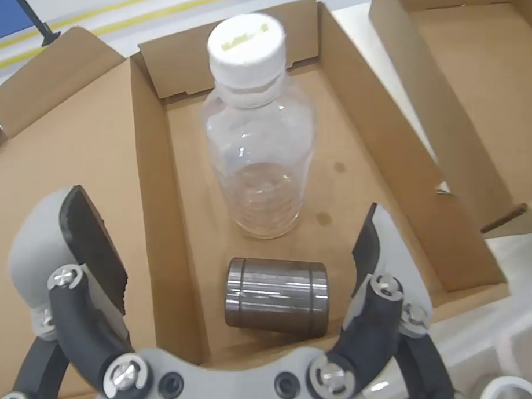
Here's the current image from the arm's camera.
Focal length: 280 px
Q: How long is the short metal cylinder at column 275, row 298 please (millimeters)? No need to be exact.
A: Approximately 69 mm
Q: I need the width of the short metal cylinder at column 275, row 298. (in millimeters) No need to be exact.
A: Approximately 49 mm
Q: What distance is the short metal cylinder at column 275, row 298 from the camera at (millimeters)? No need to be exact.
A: Approximately 186 mm
